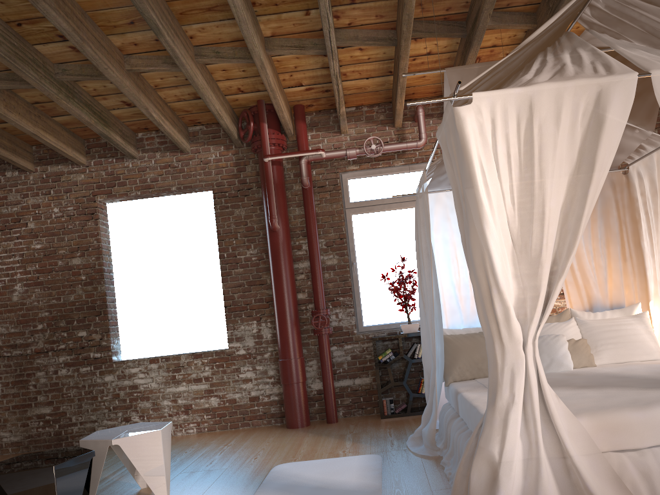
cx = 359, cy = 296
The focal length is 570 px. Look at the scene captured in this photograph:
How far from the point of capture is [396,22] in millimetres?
4661

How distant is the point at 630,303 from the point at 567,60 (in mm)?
2582

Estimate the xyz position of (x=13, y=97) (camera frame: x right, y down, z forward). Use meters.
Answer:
(-3.09, -1.79, 5.09)

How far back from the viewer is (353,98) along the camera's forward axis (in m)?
6.02

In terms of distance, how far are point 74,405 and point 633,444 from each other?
569cm

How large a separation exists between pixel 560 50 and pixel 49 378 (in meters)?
5.93

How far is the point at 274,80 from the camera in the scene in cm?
500

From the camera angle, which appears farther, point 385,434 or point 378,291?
point 378,291

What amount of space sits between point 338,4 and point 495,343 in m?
3.05

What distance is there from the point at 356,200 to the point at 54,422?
4.12 metres

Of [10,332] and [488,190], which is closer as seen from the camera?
[488,190]

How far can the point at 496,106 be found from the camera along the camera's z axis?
268cm

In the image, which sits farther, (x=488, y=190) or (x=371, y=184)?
(x=371, y=184)

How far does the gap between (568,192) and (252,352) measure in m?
4.25

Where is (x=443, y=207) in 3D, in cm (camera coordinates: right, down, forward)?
(73, -77, 491)

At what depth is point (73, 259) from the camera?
20.7 feet

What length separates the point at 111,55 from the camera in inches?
175

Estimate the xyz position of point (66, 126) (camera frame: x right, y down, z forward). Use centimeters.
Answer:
(-306, -177, 593)

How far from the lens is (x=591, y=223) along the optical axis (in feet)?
16.1

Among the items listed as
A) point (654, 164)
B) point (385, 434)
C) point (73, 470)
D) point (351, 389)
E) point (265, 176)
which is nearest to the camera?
point (73, 470)

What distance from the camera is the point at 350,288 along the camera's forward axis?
20.4 feet

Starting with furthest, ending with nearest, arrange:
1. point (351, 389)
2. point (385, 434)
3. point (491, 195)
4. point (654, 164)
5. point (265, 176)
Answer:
point (351, 389), point (265, 176), point (385, 434), point (654, 164), point (491, 195)

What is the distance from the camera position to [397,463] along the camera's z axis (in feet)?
13.6
